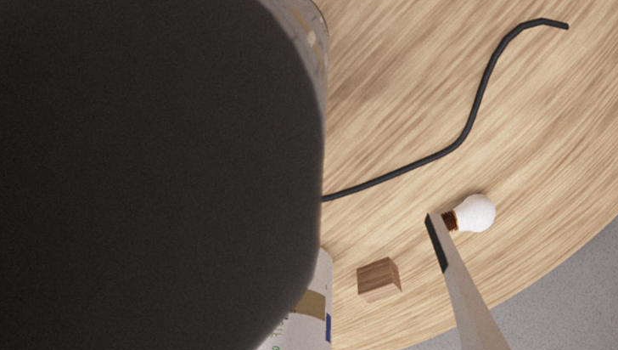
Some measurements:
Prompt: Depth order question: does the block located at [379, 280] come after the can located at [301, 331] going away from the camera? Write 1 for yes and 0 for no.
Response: 1

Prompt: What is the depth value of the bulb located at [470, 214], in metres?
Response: 0.175

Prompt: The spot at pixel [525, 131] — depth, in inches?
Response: 6.1

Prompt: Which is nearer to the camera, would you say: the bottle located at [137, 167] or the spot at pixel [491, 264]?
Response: bottle located at [137, 167]

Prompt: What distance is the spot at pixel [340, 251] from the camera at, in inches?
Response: 9.4

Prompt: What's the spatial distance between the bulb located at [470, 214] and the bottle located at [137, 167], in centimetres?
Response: 20.7

